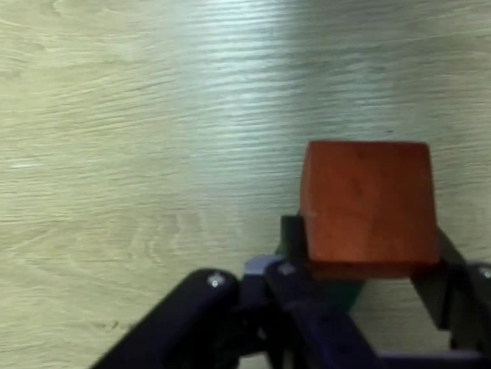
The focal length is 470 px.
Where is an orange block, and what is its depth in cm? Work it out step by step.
Position in the image: (366, 195)
Edge pixels: (365, 142), (371, 278)
Apparent size = √((371 - 365)² + (278 - 142)²) = 136 px
Real size ≈ 4.3 cm
Distance from the camera = focal length × real size / apparent size = 470 × 4.3 / 136 = 14.9 cm
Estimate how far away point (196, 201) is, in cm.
31.2
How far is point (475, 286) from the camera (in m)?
0.120
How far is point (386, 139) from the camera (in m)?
0.308
